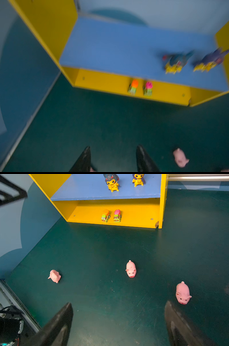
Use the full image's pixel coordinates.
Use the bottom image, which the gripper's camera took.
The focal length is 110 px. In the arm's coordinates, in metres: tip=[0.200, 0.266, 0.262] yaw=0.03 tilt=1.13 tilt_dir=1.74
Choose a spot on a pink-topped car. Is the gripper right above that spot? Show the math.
Pink-topped car: pixel (117, 215)
Where the gripper would land: (141, 327)
Offset right in the picture ≈ -0.051 m
Offset up in the picture ≈ 0.388 m
Picture right, in the arm's axes = (cos(yaw), sin(yaw)) = (cos(0.03), sin(0.03)) = (1.000, 0.030)
Picture up, in the arm's axes = (-sin(yaw), cos(yaw)) = (-0.030, 1.000)
Move = offset right × picture right + offset up × picture up = -0.051 × (1.000, 0.030) + 0.388 × (-0.030, 1.000) = (-0.063, 0.386) m
New position = tip + move = (0.200, 0.266) + (-0.063, 0.386) = (0.137, 0.652) m
Distance to move = √((-0.063)² + 0.386²) = 0.391 m
Lined up (within 0.02 m)? 0.391 ≥ 0.02, so no
